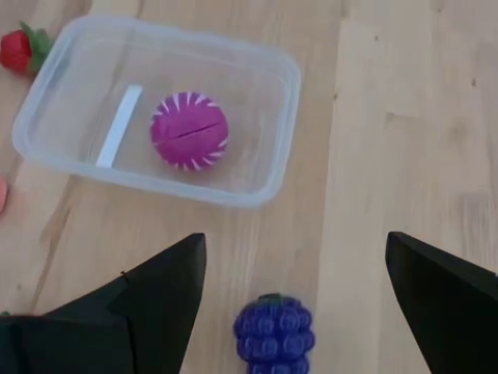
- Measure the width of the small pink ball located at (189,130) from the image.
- Approximately 5.2 centimetres.
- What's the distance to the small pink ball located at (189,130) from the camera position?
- Approximately 22.4 centimetres.
